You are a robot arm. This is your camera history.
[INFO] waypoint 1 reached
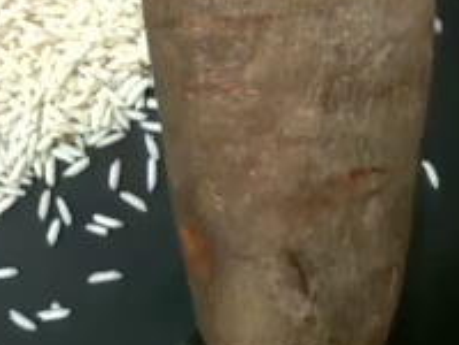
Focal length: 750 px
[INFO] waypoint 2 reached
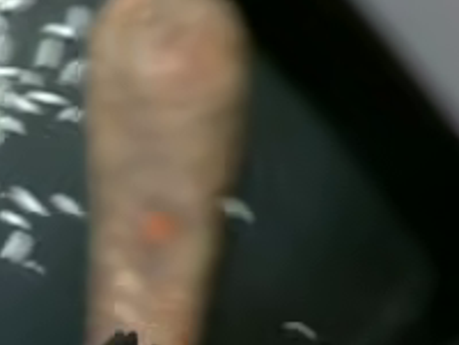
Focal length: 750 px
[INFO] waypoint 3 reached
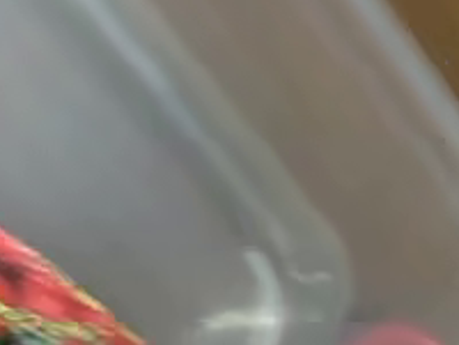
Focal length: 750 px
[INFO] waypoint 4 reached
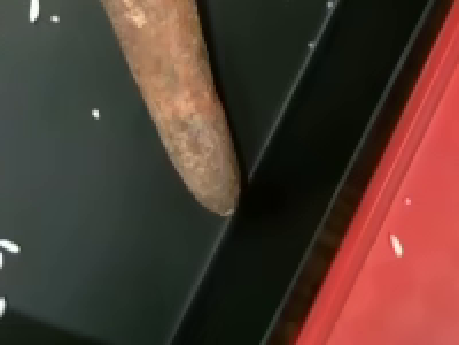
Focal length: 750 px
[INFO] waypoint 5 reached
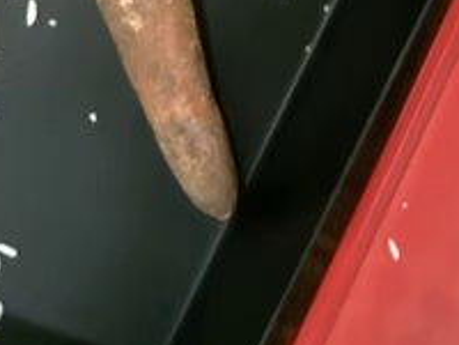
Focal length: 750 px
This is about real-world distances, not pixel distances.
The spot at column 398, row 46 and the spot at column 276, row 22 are 4.4 cm apart.
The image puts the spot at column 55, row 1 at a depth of 19.6 cm.
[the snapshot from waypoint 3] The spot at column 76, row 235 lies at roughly 24.1 cm from the camera.
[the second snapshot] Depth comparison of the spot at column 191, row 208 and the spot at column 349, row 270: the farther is the spot at column 349, row 270.
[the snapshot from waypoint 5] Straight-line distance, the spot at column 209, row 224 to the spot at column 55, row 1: 7.4 cm.
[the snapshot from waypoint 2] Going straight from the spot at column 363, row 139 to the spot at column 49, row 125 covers 7.4 cm.
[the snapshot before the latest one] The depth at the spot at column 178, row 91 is 18.7 cm.
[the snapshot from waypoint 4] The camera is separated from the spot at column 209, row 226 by 21.5 cm.
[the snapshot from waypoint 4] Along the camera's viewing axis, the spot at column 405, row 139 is 21.7 cm out.
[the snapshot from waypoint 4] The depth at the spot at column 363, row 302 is 22.7 cm.
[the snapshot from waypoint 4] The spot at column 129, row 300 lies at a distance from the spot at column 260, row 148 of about 5.6 cm.
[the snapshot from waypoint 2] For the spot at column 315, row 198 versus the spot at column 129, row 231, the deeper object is the spot at column 315, row 198.
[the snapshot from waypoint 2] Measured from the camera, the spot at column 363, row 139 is 18.1 cm away.
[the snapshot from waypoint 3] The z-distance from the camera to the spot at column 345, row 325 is 26.3 cm.
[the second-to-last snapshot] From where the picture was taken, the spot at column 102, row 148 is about 20.6 cm away.
